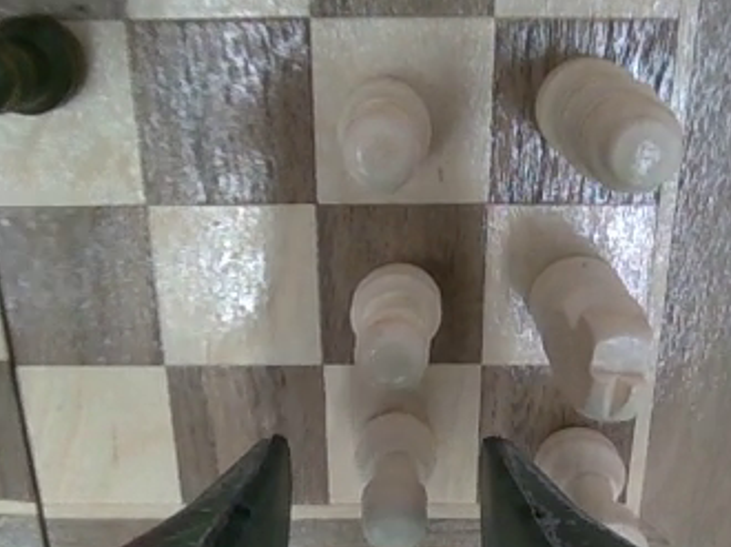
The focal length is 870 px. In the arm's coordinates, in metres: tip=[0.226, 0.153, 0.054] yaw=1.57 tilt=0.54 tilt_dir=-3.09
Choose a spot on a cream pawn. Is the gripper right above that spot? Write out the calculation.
Cream pawn: pixel (397, 483)
Where the gripper would land: (389, 414)
Offset right in the picture ≈ 0.002 m
Offset up in the picture ≈ -0.005 m
Picture right, in the arm's axes = (cos(yaw), sin(yaw)) = (cos(1.57), sin(1.57)) = (0.001, 1.000)
Picture up, in the arm's axes = (-sin(yaw), cos(yaw)) = (-1.000, 0.001)
Move = offset right * picture right + offset up * picture up = 0.002 * (0.001, 1.000) + (-0.005) * (-1.000, 0.001) = (0.005, 0.002) m
Target = tip + move = (0.226, 0.153) + (0.005, 0.002) = (0.231, 0.155) m
Distance to move = sqrt(0.005^2 + 0.002^2) = 0.005 m
Lined up (within 0.02 m)? 0.005 < 0.02, so yes
